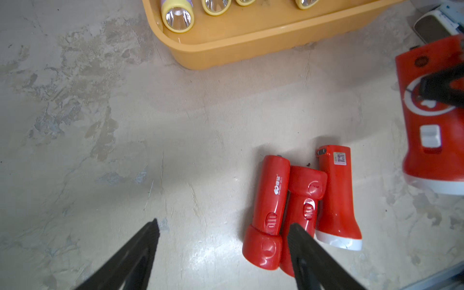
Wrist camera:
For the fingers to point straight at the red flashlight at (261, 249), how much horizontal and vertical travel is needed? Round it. Right: 0.04 metres and down: 0.09 metres
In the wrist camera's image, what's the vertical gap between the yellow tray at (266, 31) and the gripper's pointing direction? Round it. Up: 0.11 metres
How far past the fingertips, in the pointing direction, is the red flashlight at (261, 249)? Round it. About 0.05 metres
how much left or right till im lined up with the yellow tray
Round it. Right: 0.05 metres
